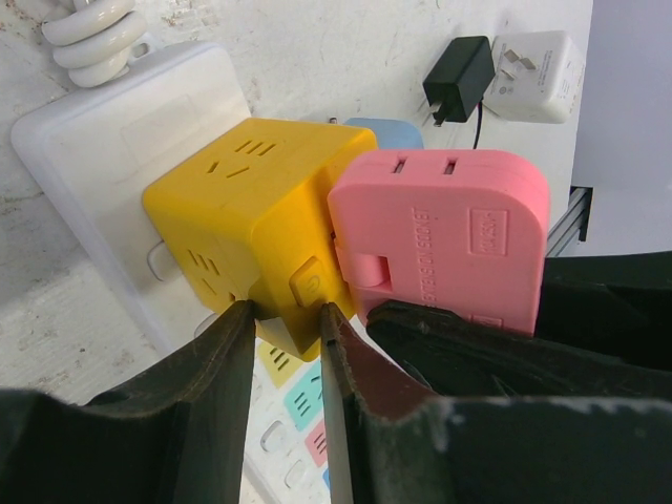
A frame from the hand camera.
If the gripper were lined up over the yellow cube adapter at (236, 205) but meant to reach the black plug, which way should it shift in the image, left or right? right
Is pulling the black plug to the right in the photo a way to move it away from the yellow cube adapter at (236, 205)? yes
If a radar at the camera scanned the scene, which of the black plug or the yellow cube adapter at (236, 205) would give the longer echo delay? the black plug
